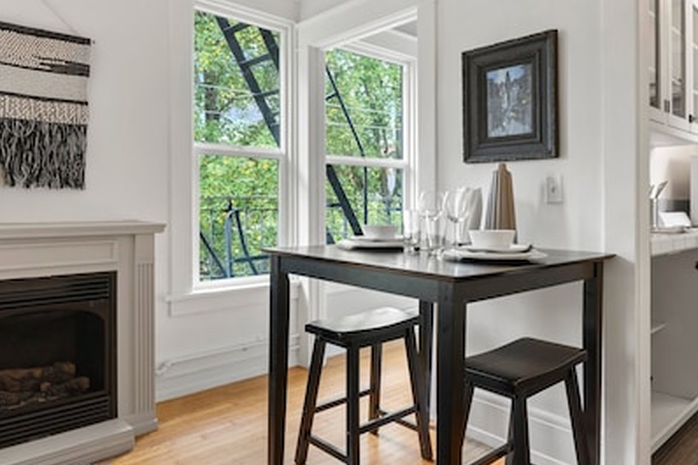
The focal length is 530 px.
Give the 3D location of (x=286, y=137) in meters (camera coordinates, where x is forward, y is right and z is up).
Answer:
(3.62, -0.40, 0.64)

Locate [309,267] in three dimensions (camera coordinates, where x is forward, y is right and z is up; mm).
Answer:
(2008, -134, -125)

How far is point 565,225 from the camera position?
2113mm

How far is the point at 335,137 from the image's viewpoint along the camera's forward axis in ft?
12.6

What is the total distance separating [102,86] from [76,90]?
0.13 m

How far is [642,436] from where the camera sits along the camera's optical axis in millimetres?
1915

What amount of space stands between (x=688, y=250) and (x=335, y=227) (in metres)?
2.29

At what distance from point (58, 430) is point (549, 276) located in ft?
7.17

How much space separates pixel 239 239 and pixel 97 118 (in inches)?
41.6

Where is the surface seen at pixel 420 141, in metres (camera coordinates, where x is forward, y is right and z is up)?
(2.71, 0.38, 0.47)

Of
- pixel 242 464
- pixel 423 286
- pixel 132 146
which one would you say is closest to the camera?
pixel 423 286

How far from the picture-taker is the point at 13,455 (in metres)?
2.36

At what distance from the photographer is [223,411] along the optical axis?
9.87ft

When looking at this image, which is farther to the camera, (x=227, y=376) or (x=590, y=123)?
(x=227, y=376)

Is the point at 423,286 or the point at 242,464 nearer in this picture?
the point at 423,286

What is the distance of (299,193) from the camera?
363 cm

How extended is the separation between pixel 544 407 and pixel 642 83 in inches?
54.0

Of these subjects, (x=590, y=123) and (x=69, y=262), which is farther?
(x=69, y=262)

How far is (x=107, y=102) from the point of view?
117 inches

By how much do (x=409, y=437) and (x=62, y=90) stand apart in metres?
2.41

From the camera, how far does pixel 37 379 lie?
263 cm

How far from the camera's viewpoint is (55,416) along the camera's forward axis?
99.8 inches

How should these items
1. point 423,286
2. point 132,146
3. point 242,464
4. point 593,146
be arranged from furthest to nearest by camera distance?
1. point 132,146
2. point 242,464
3. point 593,146
4. point 423,286
